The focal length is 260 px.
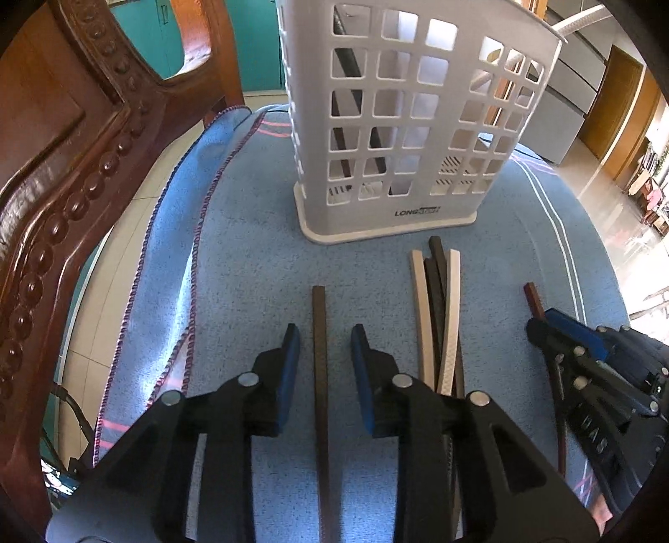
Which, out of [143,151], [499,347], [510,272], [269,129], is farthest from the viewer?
[269,129]

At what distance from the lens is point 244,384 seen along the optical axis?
0.077m

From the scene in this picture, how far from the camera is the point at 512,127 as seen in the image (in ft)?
0.321

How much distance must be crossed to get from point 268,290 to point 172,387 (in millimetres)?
74

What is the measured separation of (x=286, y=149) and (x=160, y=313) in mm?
153

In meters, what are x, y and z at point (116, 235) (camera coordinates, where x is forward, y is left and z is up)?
(0.700, 0.747, 0.120)

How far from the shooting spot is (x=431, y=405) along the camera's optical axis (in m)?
0.066

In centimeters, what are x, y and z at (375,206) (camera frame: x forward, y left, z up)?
(14.1, -3.0, 3.6)

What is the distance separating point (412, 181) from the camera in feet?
0.426

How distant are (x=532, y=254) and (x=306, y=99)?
191mm

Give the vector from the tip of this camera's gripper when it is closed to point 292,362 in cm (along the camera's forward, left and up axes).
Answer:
(-3.3, 1.2, -0.3)

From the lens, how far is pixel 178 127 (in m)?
0.118

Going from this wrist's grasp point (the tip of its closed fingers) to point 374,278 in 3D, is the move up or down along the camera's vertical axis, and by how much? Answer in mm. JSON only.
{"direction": "up", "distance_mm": 29}

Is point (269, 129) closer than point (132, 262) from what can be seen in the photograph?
Yes

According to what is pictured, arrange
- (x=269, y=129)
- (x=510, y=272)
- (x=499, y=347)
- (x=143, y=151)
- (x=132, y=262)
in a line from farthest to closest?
(x=132, y=262)
(x=269, y=129)
(x=510, y=272)
(x=499, y=347)
(x=143, y=151)

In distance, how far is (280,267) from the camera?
5.68 inches

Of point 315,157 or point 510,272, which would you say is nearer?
point 315,157

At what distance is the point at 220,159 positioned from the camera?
0.167 m

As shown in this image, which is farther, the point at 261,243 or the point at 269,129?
the point at 269,129

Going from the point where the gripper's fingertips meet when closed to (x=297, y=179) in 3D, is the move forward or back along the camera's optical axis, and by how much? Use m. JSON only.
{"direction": "forward", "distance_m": 0.048}

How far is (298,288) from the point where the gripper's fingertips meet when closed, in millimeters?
29

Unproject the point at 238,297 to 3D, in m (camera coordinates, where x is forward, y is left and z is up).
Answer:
(0.132, 0.045, -0.015)

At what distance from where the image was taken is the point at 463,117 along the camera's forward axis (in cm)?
9.6

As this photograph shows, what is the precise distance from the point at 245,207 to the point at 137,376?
123mm

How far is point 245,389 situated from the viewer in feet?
0.244

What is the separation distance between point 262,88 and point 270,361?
1.515 metres

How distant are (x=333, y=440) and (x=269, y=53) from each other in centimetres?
148.7
